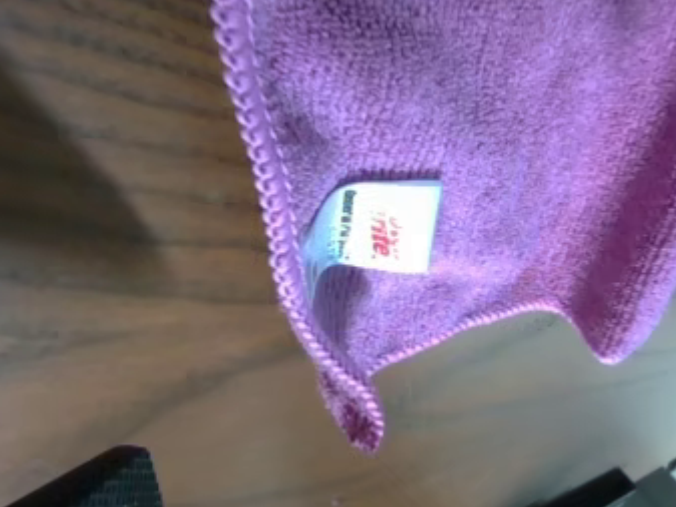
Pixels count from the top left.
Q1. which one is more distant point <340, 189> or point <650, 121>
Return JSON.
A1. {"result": "point <650, 121>"}

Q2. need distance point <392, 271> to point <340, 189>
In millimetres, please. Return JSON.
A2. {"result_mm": 28}

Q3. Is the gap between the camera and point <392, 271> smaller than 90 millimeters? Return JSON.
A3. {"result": false}

